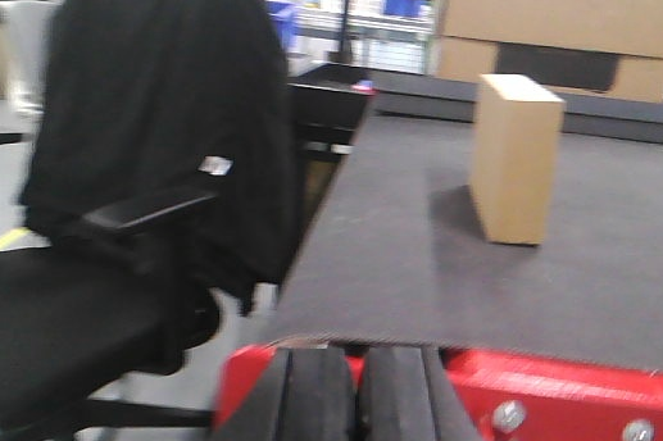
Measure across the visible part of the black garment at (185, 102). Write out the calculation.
Actual size ≈ 50.0 cm
Opposite edges: (47, 77), (288, 122)
Apparent size = sqrt((288 - 47)^2 + (122 - 77)^2) = 245 px
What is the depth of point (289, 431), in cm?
8.4
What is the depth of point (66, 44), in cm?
125.5
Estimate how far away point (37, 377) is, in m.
0.91
